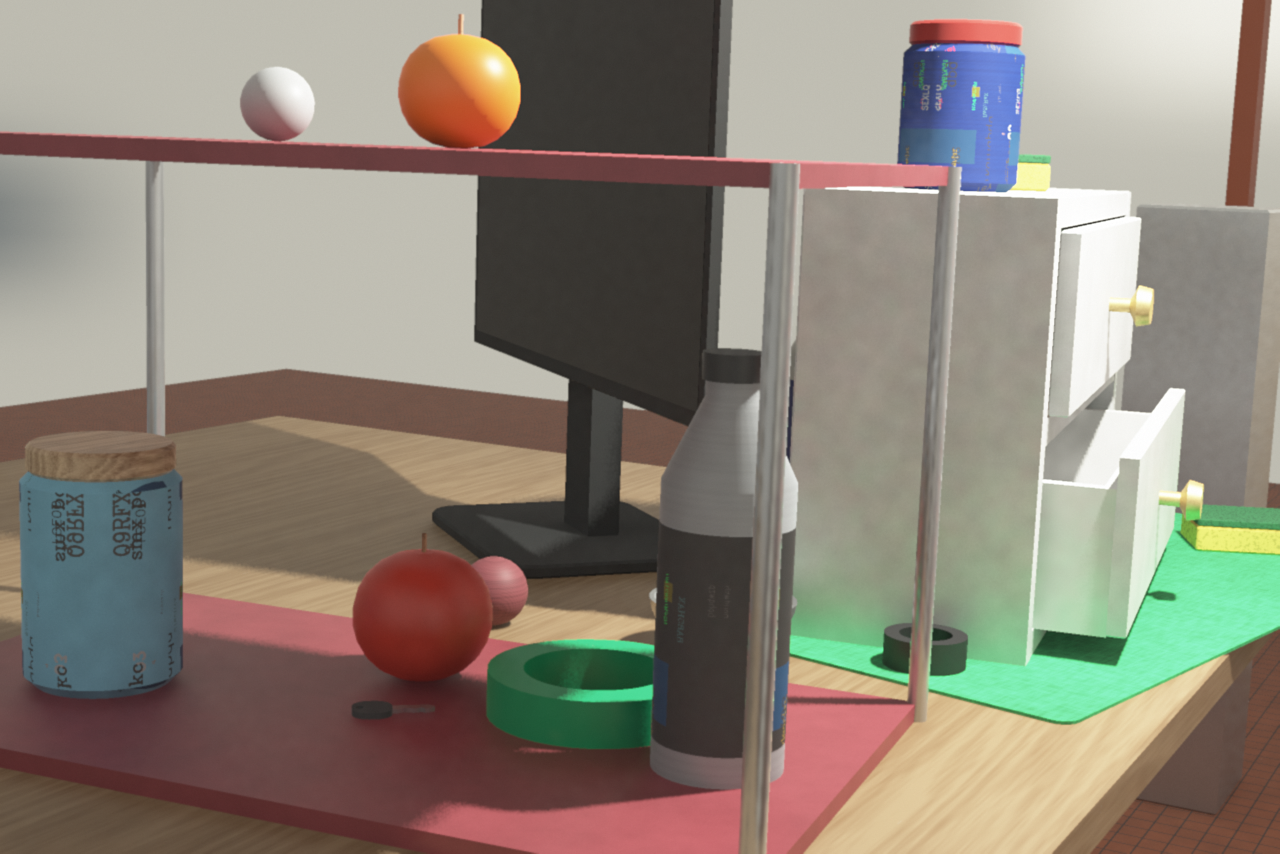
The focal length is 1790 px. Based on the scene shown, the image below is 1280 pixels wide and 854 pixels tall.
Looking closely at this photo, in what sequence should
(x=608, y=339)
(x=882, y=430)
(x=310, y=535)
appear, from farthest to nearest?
(x=310, y=535) > (x=608, y=339) > (x=882, y=430)

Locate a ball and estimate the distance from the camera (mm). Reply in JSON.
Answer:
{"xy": [277, 104], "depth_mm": 958}

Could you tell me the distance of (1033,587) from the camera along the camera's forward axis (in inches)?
42.60

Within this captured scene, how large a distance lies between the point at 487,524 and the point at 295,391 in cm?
556.3

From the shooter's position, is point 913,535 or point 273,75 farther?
point 913,535

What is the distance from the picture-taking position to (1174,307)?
2631mm

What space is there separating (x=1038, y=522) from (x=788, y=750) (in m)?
0.271

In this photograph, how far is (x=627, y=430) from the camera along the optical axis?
242.90 inches

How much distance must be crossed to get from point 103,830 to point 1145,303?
767mm

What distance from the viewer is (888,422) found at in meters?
1.090

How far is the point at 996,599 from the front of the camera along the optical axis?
1.080 m

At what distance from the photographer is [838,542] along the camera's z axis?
1111mm

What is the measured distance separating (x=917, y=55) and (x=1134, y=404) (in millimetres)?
1624

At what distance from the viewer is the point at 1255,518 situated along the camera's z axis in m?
1.428

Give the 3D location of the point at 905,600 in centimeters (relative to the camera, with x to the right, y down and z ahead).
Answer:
(16.3, 10.6, 110.1)

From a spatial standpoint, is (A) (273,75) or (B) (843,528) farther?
(B) (843,528)

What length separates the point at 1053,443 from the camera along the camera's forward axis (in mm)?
1432

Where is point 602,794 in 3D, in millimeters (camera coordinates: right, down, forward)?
(-17, 168, 819)
